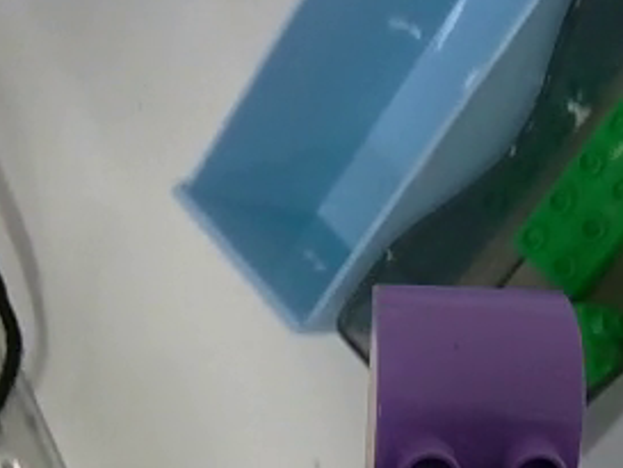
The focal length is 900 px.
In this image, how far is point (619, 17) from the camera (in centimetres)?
27.5

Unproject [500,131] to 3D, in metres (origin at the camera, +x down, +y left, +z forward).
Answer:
(-0.032, -0.058, 0.278)

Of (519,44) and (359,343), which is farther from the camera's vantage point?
(359,343)

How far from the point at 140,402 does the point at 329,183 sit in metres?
0.149

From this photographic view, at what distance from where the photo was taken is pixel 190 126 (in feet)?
1.420

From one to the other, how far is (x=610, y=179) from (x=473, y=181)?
0.047 meters

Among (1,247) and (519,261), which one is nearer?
(519,261)

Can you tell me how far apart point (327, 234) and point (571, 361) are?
229mm

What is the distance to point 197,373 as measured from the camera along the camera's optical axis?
16.30 inches

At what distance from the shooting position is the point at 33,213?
49.6 centimetres

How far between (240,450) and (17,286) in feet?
0.563

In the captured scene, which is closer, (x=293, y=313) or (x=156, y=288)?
(x=293, y=313)

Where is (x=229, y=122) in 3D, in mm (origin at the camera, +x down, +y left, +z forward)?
(-36, 26, 318)

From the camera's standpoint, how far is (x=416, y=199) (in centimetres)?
27.7

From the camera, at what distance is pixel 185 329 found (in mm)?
421

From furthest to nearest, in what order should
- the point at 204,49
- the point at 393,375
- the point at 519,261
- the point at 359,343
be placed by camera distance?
the point at 204,49, the point at 519,261, the point at 359,343, the point at 393,375

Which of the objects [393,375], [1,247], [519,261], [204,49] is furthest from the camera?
[1,247]

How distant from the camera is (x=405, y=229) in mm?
282

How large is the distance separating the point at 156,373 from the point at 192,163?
97mm

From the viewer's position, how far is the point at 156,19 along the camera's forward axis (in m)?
0.454

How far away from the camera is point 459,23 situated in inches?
13.63

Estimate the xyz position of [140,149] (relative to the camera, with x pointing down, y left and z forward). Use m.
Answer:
(-0.037, 0.077, 0.451)

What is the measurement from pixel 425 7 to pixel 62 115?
0.731ft
